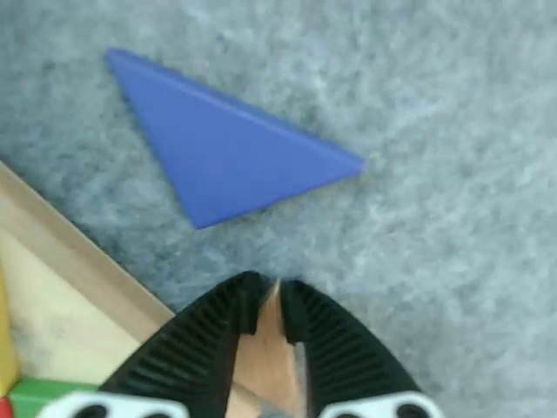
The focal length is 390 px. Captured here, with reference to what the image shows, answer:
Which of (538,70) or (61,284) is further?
(61,284)

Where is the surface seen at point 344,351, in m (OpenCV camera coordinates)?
(0.013, 0.032, 0.090)

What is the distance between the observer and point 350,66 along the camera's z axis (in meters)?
0.09

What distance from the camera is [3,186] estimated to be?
0.338 feet

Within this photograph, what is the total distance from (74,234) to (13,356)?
54mm

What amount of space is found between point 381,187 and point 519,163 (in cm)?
3.4

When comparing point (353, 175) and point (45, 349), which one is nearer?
point (353, 175)

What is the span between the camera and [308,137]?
0.09 m

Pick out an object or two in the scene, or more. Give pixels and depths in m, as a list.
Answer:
- square wooden tray (78, 252): 0.109 m
- dark blue triangle (230, 161): 0.095 m

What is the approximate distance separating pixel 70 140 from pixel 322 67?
0.228 feet

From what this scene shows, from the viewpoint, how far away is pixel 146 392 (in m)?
0.08

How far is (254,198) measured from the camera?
0.10 m

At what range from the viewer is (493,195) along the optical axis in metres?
0.10

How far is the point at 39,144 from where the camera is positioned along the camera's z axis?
10.7 centimetres

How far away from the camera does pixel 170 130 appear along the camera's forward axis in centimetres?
9.4

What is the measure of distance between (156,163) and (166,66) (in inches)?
0.99

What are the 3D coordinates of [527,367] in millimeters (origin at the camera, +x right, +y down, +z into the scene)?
(72, 47, 118)
